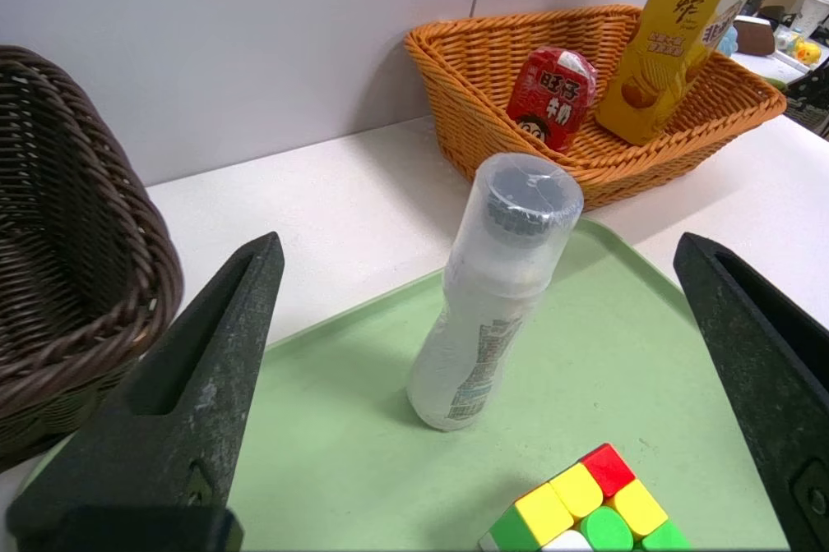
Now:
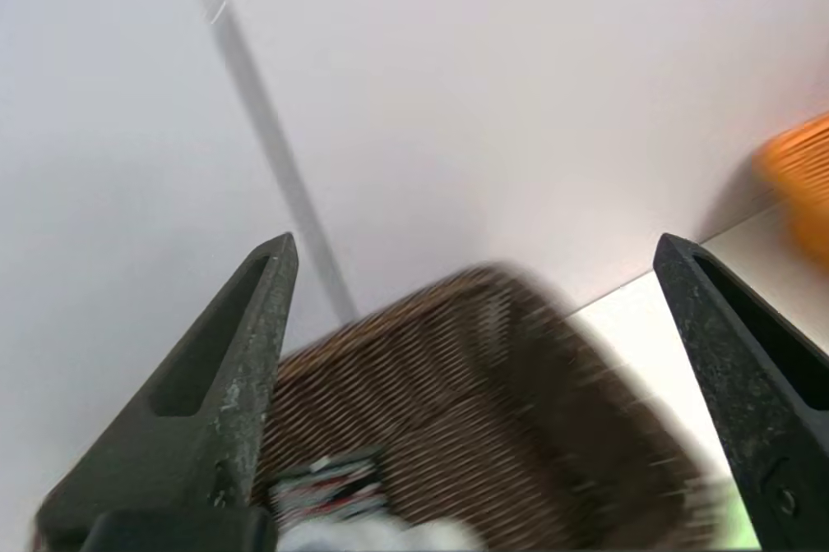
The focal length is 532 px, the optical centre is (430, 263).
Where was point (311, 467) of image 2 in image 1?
out of view
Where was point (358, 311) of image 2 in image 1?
out of view
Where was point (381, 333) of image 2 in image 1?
out of view
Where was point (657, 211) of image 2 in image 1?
[294, 67]
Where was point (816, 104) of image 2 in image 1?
[474, 6]
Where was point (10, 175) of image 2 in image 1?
out of view
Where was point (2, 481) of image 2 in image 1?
out of view
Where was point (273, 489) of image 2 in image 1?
out of view
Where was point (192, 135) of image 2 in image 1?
out of view
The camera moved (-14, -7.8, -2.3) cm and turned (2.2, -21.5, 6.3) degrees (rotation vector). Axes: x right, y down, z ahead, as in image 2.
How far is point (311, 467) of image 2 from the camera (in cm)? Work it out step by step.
Match in image 1: out of view, so can't triangulate
Depth by eye ≈ 34.4 cm
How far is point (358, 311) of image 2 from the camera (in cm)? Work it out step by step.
Match in image 1: out of view, so can't triangulate
Depth by eye ≈ 32.1 cm
